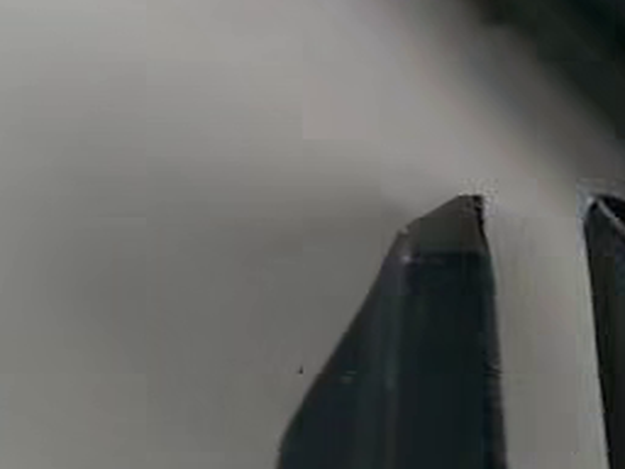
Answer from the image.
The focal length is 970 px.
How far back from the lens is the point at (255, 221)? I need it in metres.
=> 0.118 metres.
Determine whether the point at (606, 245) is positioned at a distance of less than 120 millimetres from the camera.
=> Yes.
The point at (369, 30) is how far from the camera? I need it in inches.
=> 4.8 inches.
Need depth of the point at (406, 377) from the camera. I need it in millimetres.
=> 67 millimetres.
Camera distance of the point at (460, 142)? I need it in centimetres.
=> 11.6 centimetres.
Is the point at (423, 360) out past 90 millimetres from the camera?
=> No.
